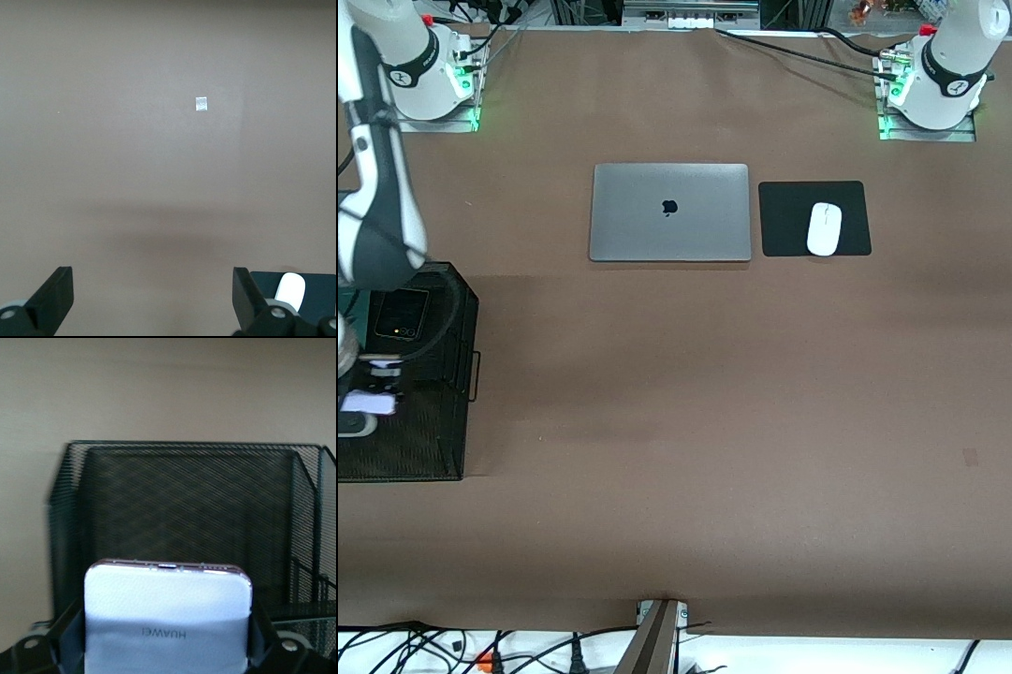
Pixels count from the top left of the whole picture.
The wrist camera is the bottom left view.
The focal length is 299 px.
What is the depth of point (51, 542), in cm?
21.1
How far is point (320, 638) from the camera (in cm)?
27.6
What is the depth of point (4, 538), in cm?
32.7
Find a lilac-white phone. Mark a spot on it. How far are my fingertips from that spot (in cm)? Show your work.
Where the fingertips would meet: pixel (170, 608), depth ≈ 16.4 cm
Lilac-white phone: pixel (167, 621), depth ≈ 12.9 cm
Forward = object depth - fingertip depth = 12.9 - 16.4 = -3.5 cm
Right of the fingertips ≈ 0.1 cm
Down from the fingertips ≈ -0.7 cm
Distance = sqrt(forward^2 + right^2 + down^2) = sqrt((-3.5)^2 + 0.1^2 + (-0.7)^2) = 3.6 cm
